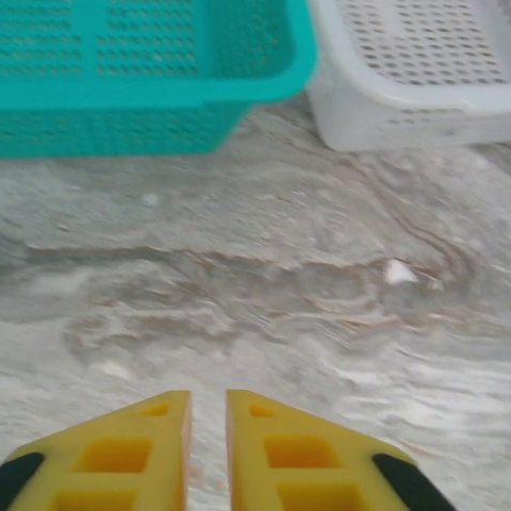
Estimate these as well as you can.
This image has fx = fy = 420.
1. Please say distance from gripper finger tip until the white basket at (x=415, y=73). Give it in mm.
Approximately 357 mm.
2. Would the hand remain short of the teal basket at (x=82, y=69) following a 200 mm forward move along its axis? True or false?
True.
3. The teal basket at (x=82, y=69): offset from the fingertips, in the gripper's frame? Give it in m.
It's 0.096 m to the left, 0.063 m up and 0.278 m forward.
